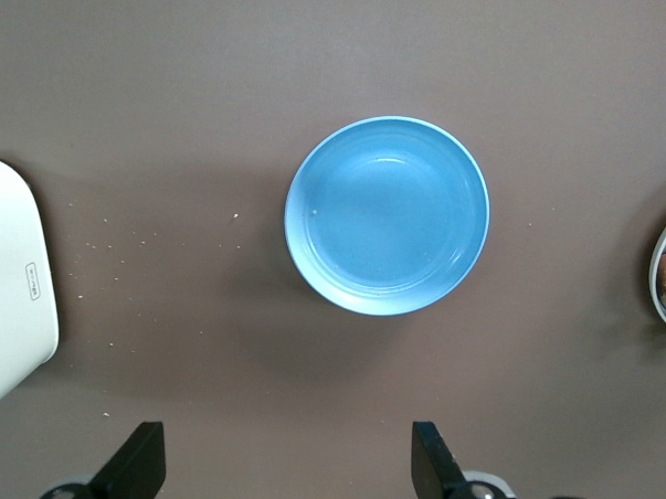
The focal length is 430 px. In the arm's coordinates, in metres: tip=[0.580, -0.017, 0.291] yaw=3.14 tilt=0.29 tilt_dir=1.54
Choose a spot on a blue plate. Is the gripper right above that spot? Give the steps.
Blue plate: pixel (387, 206)
Where the gripper would land: (307, 225)
Offset right in the picture ≈ 0.080 m
Offset up in the picture ≈ 0.016 m
Picture right, in the arm's axes = (cos(yaw), sin(yaw)) = (cos(3.14), sin(3.14)) = (-1.000, 0.002)
Picture up, in the arm's axes = (-sin(yaw), cos(yaw)) = (-0.002, -1.000)
Move = offset right × picture right + offset up × picture up = 0.080 × (-1.000, 0.002) + 0.016 × (-0.002, -1.000) = (-0.080, -0.016) m
New position = tip + move = (0.580, -0.017) + (-0.080, -0.016) = (0.500, -0.033) m
Distance to move = √((-0.080)² + (-0.016)²) = 0.082 m
Lined up (within 0.02 m)? 0.082 ≥ 0.02, so no
